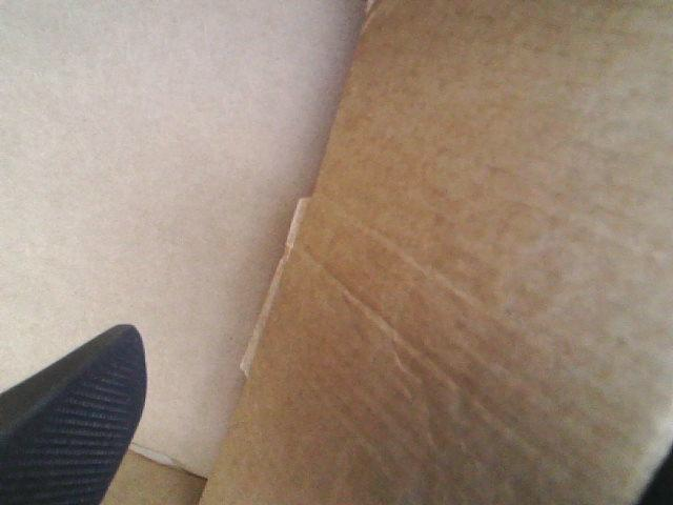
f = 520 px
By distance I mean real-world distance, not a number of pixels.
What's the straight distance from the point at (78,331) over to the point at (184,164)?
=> roughly 73 millimeters
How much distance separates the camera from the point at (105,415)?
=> roughly 103 millimeters
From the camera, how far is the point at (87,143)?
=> roughly 174 millimeters
